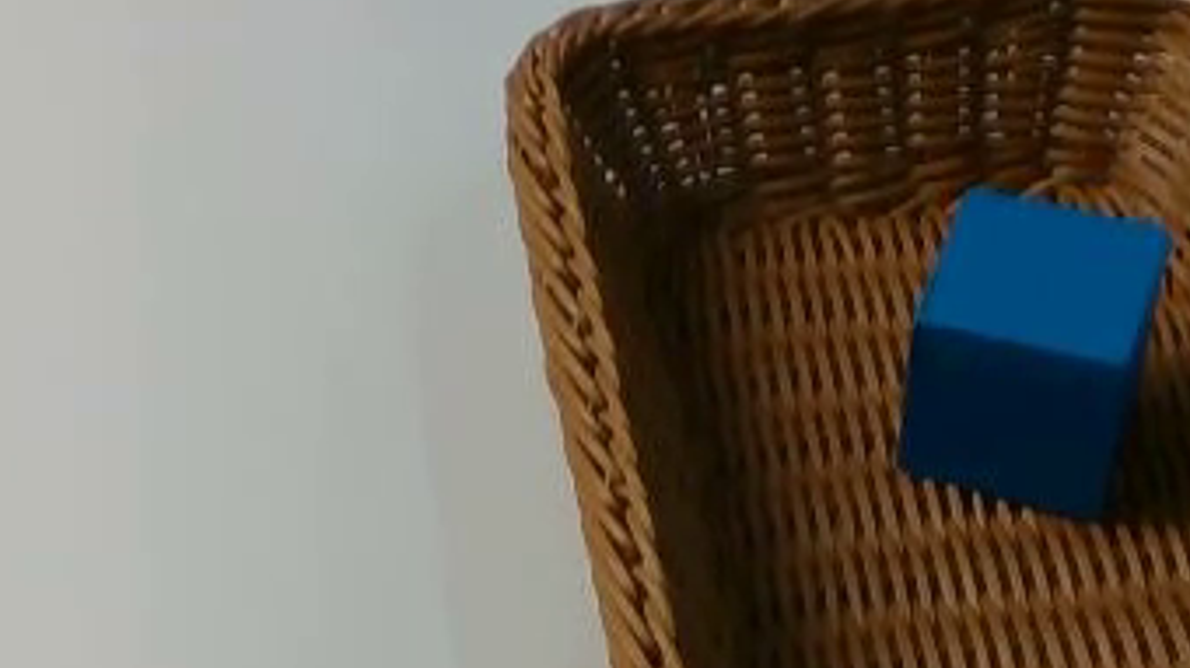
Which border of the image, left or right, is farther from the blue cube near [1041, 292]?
Left.

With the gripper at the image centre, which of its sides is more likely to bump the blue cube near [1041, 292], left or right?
Right.

